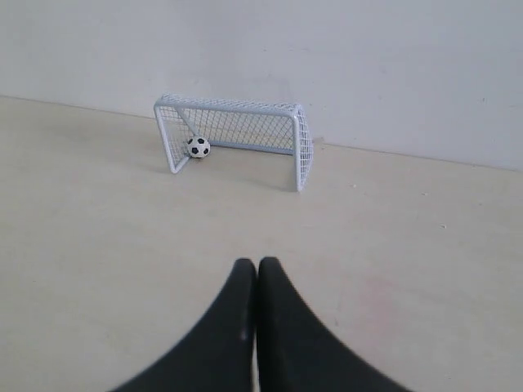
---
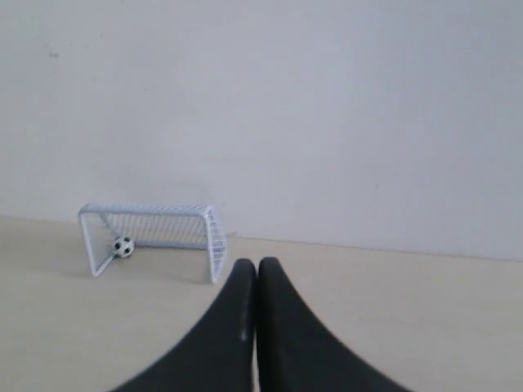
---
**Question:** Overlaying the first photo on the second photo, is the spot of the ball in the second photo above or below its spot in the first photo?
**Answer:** below

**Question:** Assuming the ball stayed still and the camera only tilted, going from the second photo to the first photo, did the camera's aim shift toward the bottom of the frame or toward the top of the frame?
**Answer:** toward the bottom of the frame

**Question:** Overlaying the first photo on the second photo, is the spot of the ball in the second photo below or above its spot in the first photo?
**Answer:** below

